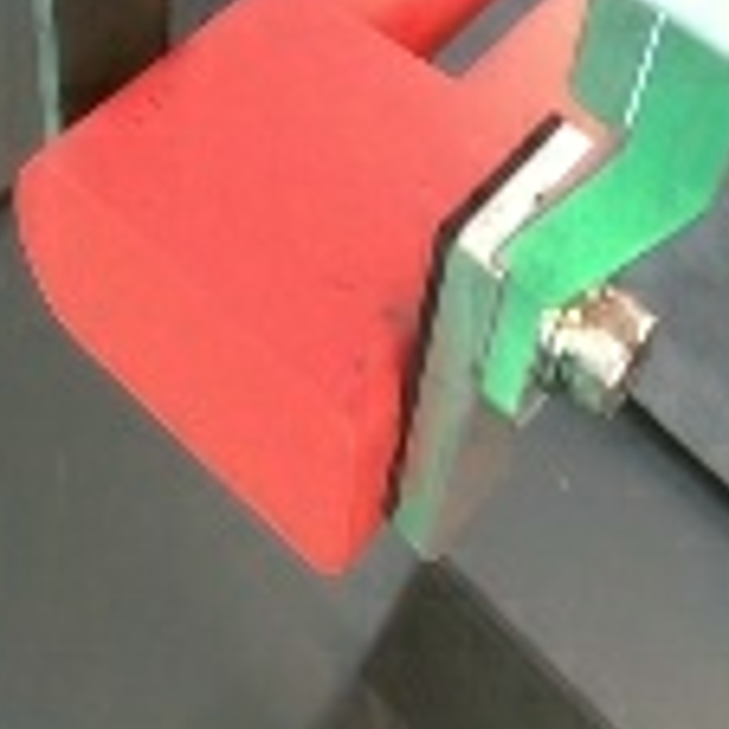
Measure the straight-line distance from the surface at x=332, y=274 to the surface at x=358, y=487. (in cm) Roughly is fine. 2
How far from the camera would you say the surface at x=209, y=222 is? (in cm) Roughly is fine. 14
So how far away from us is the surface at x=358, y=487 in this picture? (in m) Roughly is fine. 0.13
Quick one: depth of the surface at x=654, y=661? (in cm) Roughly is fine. 37
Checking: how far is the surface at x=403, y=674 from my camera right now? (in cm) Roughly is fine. 33
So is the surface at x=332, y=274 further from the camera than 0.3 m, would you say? No
